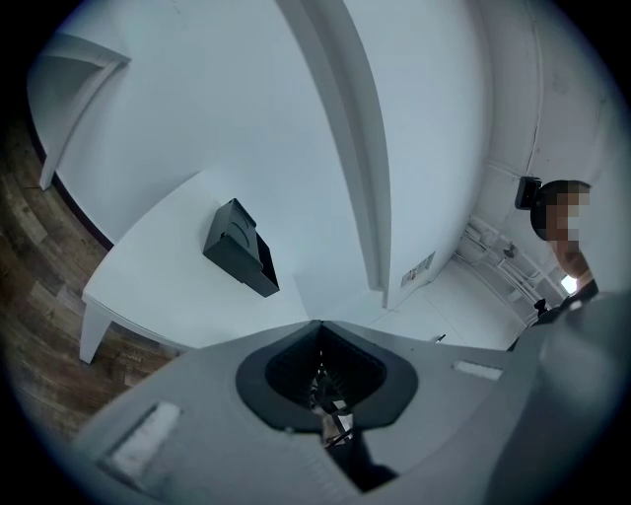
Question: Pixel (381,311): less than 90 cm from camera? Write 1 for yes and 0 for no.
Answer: 0

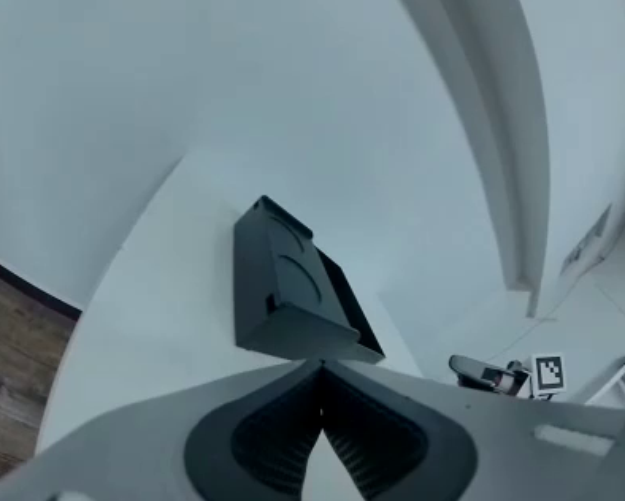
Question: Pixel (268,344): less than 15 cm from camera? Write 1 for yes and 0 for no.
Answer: 0

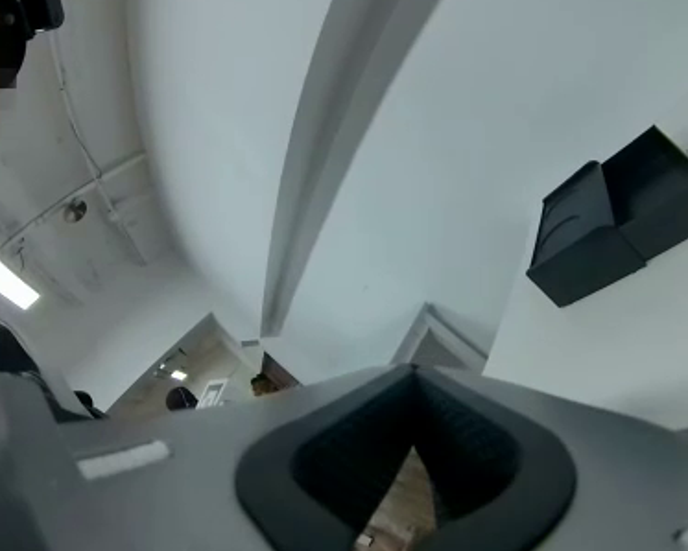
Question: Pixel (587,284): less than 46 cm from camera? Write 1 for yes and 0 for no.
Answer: 1

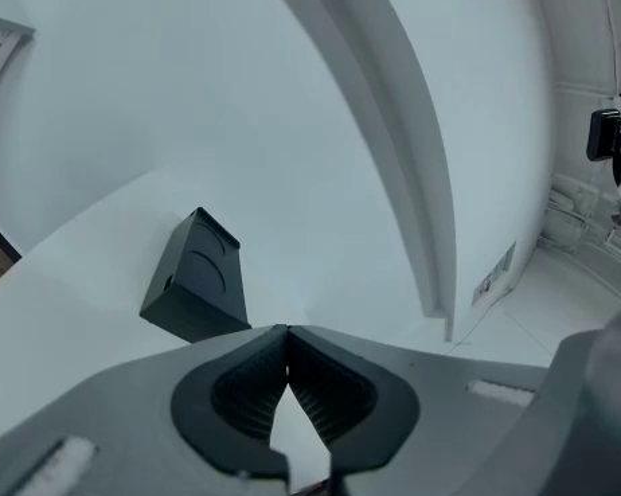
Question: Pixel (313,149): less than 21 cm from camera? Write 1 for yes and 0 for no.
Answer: 0

